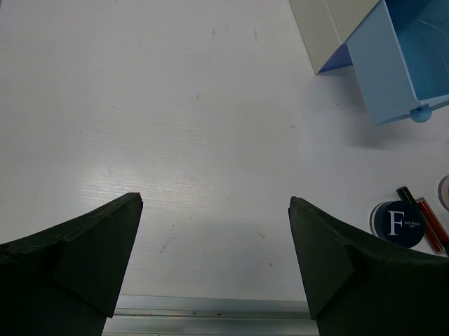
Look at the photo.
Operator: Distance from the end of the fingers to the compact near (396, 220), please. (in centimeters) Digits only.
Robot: 31.7
